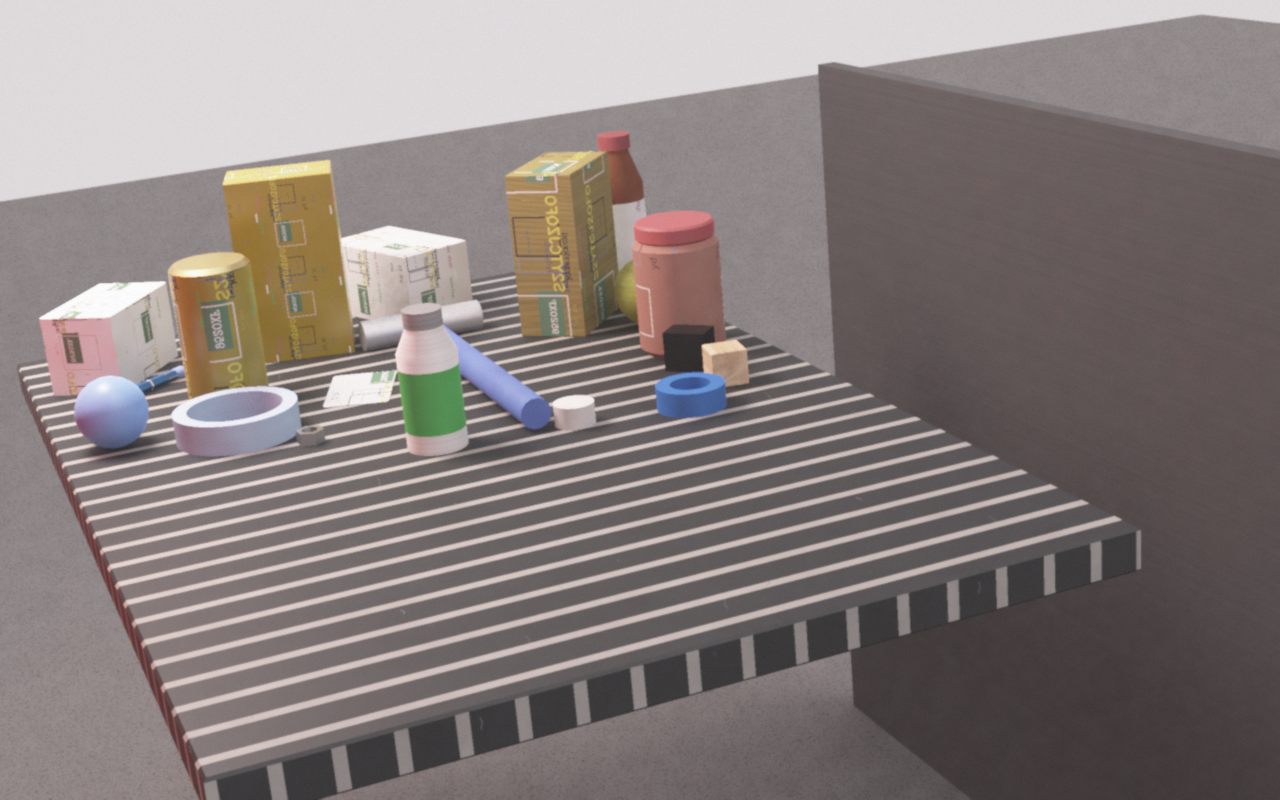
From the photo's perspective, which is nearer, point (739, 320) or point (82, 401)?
point (82, 401)

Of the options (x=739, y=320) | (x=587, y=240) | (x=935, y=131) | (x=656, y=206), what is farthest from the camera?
(x=656, y=206)

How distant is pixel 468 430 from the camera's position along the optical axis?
57.89 inches

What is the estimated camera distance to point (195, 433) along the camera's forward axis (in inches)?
57.57

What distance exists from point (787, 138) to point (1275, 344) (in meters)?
4.351

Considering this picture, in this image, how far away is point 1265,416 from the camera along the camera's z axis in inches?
58.04

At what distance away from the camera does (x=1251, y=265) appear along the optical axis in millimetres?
1454

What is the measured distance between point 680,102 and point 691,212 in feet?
16.367

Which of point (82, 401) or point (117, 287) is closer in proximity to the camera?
point (82, 401)

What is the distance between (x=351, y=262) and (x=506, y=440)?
1.417 feet

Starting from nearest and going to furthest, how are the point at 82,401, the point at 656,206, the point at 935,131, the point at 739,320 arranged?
the point at 82,401, the point at 935,131, the point at 739,320, the point at 656,206

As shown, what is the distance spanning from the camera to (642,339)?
1.613 metres

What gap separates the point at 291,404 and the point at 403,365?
0.135 m

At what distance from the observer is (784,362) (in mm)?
1568

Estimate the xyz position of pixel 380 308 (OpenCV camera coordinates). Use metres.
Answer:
(-0.244, -0.086, 1.787)

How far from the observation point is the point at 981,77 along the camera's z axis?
6.487 metres

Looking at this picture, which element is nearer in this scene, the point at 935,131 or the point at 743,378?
the point at 743,378

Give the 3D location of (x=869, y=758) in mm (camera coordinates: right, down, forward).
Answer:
(259, 404, 2144)

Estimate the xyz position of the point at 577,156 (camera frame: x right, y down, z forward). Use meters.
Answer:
(-0.056, -0.220, 1.719)

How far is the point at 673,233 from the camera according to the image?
5.129 ft

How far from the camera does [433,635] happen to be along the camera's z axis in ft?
3.665

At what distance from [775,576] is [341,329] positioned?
0.665m

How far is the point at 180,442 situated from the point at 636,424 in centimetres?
35.6
